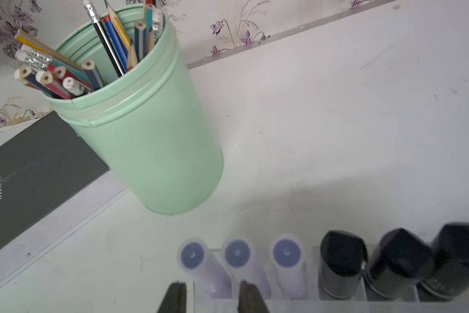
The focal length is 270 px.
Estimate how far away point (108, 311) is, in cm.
24.2
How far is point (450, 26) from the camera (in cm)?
32.6
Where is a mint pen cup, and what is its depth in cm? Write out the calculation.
Pixel: (140, 121)
Opposite edges: (82, 138), (196, 94)
Apparent size = √((196 - 82)² + (138 - 94)²) = 122 px
Real size ≈ 9.1 cm
Distance = focal length × real size / apparent size = 270 × 9.1 / 122 = 20.1 cm
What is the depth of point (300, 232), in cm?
23.5
